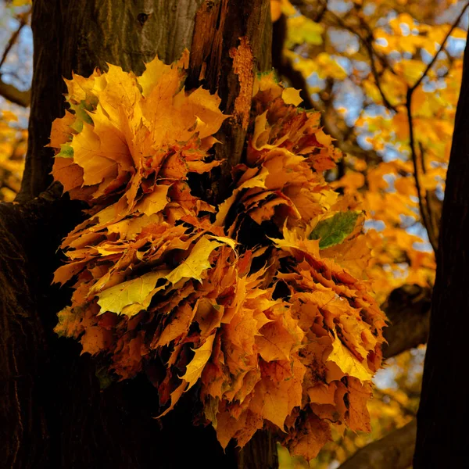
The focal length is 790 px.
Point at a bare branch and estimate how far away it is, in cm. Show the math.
Position in the image: (417, 176)
Edges: (407, 90), (435, 251)
Size in pixels = sqrt((435 - 407)^2 + (251 - 90)^2) = 163 px
Physical size ≈ 38.2 cm
Depth = focal length * physical size / size in pixels = 790 * 38.2 / 163 = 185.1 cm
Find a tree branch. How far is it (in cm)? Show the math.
Position in the image: (406, 319)
Edges: (396, 354), (417, 285)
Size in pixels = sqrt((417 - 396)^2 + (354 - 285)^2) = 72 px
Physical size ≈ 15.9 cm
Depth = focal length * physical size / size in pixels = 790 * 15.9 / 72 = 174.5 cm
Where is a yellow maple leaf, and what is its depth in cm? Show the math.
Position in the image: (128, 292)
Edges: (100, 306), (164, 273)
Size in pixels = sqrt((164 - 100)^2 + (306 - 273)^2) = 72 px
Physical size ≈ 9.4 cm
Depth = focal length * physical size / size in pixels = 790 * 9.4 / 72 = 103.1 cm
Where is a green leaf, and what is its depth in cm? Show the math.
Position in the image: (334, 228)
Edges: (309, 238), (361, 213)
Size in pixels = sqrt((361 - 309)^2 + (238 - 213)^2) = 58 px
Physical size ≈ 9.0 cm
Depth = focal length * physical size / size in pixels = 790 * 9.0 / 58 = 122.6 cm
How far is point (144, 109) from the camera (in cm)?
115.9
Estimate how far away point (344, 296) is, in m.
1.172
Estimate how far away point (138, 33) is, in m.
1.449
